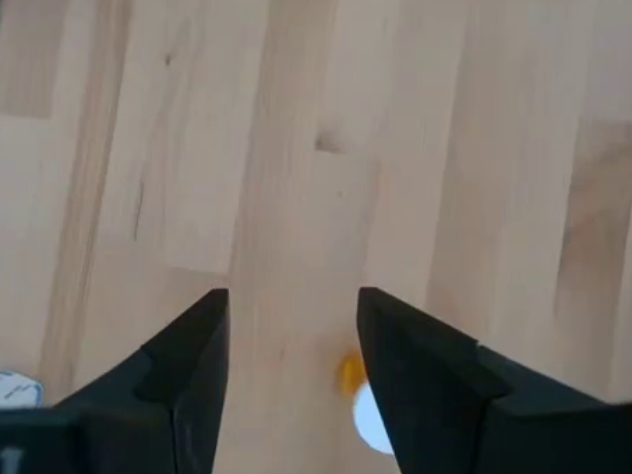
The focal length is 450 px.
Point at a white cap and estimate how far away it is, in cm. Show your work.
Pixel: (367, 418)
Endpoints: (357, 392), (379, 451)
Span in the image = sqrt((379 - 357)^2 + (451 - 392)^2) = 63 px
Real span ≈ 3.3 cm
Distance = focal length * real span / span in the image = 450 * 3.3 / 63 = 23.6 cm
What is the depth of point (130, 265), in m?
0.314
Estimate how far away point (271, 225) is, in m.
0.315
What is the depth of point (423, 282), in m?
0.316
